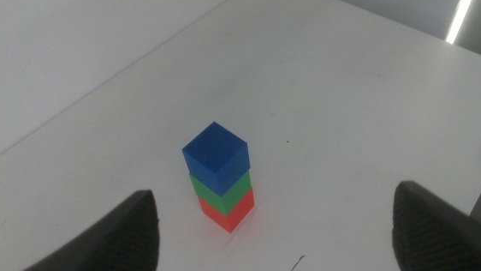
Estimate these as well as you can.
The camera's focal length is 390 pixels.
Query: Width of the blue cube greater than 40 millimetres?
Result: Yep
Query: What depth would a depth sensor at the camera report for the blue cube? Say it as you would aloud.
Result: Four hundred two millimetres
